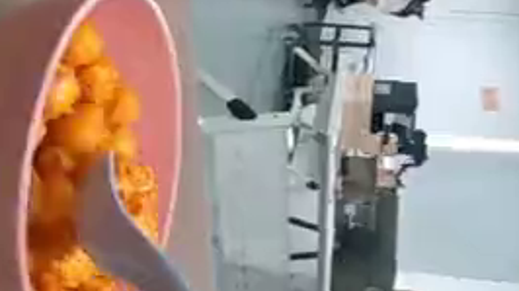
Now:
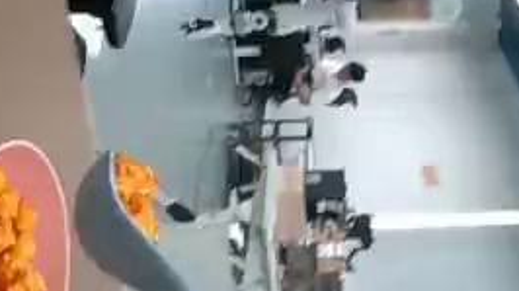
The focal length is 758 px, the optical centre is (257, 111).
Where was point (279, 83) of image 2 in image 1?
out of view
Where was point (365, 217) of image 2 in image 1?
[421, 134]
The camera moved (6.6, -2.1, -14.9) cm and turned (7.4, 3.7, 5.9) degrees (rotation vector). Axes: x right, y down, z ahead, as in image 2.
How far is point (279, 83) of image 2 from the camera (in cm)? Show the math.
In image 1: out of view, so can't triangulate
Estimated depth ~ 735.7 cm
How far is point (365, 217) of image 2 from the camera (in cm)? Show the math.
In image 1: (421, 134)
Lens distortion: small
Without the rotation = (421, 134) rotated by (-7.4, -3.7, -5.9) degrees = (378, 217)
Disparity in x = 378 - 365 = 13 px
Pixels from centre = 378 - 257 = 121 px
Depth = (focal length * move right - pixels from centre * move ahead) / disparity = (758 * 6.6 - 121 * (-14.9)) / 13 = (5002.8 - (-1802.9)) / 13 = 6805.7 / 13 = 523.5 cm
